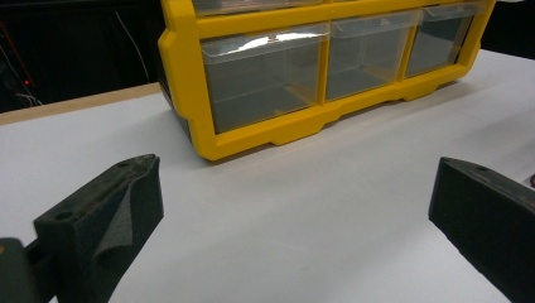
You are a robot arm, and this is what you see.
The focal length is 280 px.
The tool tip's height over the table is 3.2 inches.
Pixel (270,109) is 1.4 inches above the table.
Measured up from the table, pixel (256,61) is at 3.3 inches.
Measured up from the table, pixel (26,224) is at 0.0 inches.
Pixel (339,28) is 4.0 inches above the table.
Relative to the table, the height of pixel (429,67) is 1.3 inches.
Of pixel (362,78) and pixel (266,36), pixel (362,78) is lower.
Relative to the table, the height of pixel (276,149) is 0.0 inches.
